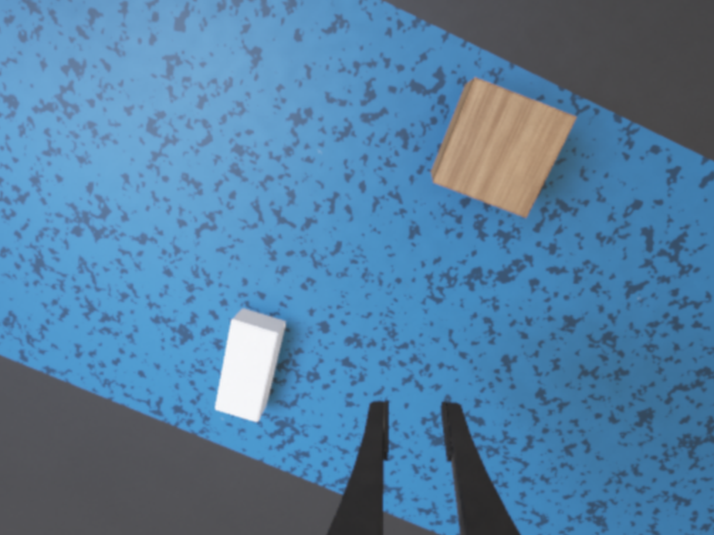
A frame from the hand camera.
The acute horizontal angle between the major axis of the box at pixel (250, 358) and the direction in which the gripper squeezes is 74°.
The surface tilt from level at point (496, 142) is 0°.
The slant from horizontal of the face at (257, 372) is 0°.
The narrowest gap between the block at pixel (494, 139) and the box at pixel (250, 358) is 10 cm.
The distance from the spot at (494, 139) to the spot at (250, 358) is 15 cm.
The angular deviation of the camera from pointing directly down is 20°.
